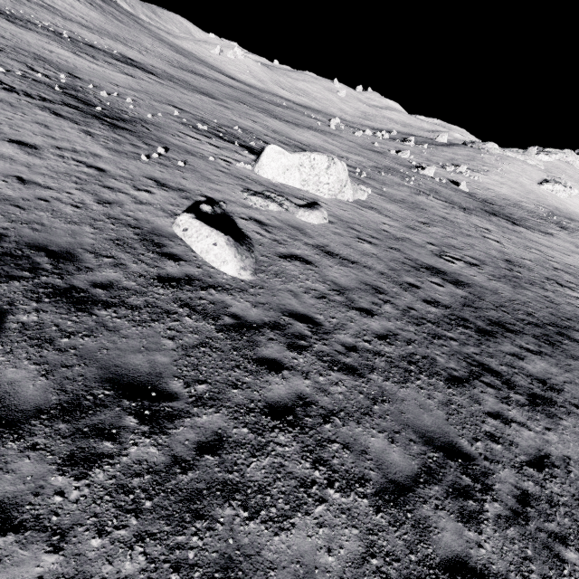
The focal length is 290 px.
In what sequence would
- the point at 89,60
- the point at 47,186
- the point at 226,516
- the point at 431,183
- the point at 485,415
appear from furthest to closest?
the point at 431,183
the point at 89,60
the point at 47,186
the point at 485,415
the point at 226,516

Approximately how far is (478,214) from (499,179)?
146ft

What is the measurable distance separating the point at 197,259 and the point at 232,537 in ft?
20.6

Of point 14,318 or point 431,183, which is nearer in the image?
point 14,318

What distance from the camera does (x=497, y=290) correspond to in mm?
15109

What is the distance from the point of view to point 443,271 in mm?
14594

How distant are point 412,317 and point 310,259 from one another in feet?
13.1

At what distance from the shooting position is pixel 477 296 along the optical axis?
13.5 m

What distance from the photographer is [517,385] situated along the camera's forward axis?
27.8 ft

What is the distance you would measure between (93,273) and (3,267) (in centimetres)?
147

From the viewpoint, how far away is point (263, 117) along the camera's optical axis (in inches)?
1405

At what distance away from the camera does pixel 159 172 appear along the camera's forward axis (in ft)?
39.2

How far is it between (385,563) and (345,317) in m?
5.27

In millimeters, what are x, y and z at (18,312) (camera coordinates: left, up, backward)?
(4621, -393, -4938)

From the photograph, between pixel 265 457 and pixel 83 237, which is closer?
pixel 265 457

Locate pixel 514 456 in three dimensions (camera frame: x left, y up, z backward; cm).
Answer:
(-478, -355, -616)

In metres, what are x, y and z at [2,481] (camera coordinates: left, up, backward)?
(3.16, -2.11, -3.18)

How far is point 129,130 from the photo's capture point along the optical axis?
14.7 m

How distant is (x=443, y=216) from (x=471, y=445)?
23.9 meters

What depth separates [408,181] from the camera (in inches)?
1366

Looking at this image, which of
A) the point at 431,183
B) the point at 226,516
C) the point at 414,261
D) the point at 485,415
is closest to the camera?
the point at 226,516

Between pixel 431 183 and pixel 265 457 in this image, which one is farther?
pixel 431 183

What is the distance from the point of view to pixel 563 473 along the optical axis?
20.5 feet
